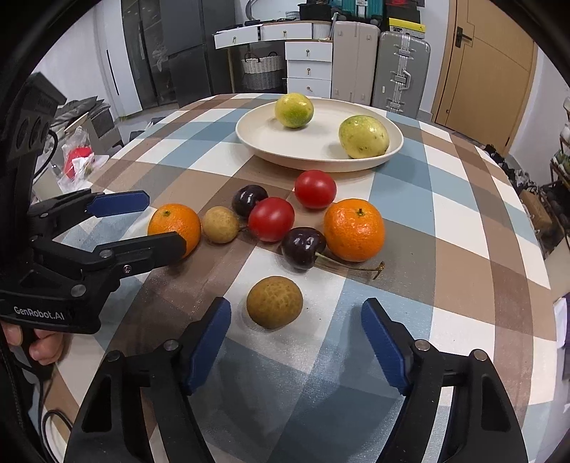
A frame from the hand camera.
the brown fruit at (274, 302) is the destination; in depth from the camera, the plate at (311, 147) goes closer
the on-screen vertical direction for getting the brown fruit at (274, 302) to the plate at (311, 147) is up
